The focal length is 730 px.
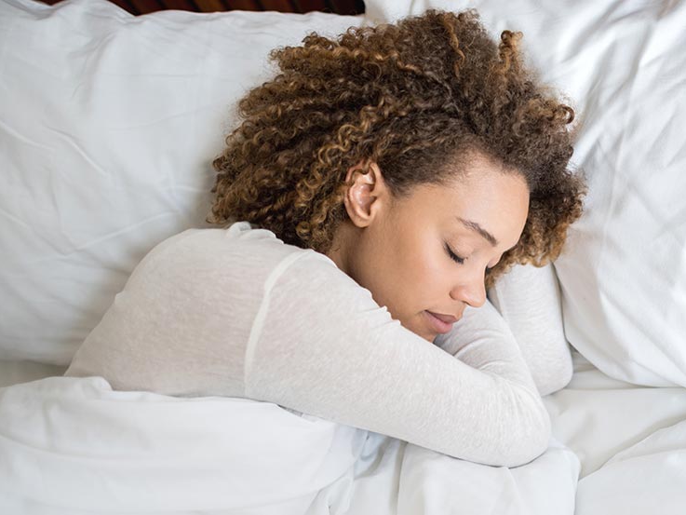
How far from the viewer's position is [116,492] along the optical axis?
86cm

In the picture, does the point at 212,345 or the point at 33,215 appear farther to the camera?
the point at 33,215

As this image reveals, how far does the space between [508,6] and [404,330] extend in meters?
0.61

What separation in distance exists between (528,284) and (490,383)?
0.96ft

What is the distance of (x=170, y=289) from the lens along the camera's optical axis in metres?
0.88

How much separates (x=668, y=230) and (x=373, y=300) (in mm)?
438

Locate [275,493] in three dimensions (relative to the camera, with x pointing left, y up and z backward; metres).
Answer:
(0.08, -0.29, -0.91)

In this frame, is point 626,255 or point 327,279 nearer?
point 327,279

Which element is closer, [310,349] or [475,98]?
[310,349]

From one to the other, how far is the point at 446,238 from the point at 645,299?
0.33 m

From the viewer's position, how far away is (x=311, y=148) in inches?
42.3

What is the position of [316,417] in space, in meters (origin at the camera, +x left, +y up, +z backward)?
(0.03, -0.20, -0.94)

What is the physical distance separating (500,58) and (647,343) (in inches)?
18.9

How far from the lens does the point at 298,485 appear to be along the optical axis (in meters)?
0.93

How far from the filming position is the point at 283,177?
109 cm

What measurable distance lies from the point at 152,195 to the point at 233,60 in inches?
10.4

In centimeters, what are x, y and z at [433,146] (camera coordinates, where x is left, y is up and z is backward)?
(-13, 15, -101)

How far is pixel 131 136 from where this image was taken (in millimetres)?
1162

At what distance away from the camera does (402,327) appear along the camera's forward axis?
91 cm

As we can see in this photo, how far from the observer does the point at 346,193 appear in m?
1.05

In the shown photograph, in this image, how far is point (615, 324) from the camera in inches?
43.6
